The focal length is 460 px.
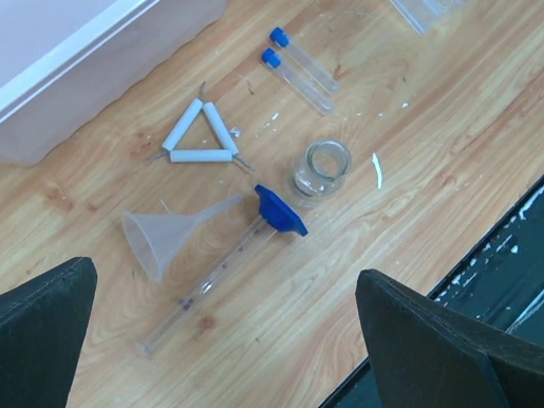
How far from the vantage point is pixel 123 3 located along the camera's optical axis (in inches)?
10.73

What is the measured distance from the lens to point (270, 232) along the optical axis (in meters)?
0.41

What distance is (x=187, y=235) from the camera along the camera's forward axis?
0.37 meters

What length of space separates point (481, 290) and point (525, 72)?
223mm

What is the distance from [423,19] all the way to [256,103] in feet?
0.62

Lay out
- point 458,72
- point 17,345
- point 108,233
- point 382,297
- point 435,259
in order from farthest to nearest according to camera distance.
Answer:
point 458,72
point 435,259
point 108,233
point 382,297
point 17,345

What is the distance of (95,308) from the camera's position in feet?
1.22

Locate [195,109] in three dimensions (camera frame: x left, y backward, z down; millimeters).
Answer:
(70, -409, -85)

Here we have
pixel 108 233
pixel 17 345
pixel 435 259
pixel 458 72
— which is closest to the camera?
pixel 17 345

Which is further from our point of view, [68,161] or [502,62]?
[502,62]

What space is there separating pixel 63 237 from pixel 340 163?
9.44 inches

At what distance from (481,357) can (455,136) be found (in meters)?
0.41

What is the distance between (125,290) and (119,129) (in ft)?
0.47

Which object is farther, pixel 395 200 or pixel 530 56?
pixel 530 56

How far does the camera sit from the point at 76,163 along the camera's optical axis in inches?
15.42

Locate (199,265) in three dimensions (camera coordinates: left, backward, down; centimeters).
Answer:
(6.4, -39.3, 5.4)

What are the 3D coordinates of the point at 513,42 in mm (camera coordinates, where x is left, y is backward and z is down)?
(-240, -483, -161)

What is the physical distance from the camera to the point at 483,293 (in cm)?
42.8

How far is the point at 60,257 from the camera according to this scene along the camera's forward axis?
375 mm

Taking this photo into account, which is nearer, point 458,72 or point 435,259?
point 435,259

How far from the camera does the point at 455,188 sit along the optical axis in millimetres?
444

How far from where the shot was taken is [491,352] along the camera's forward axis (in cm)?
8.2

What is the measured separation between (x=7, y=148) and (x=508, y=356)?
0.33m
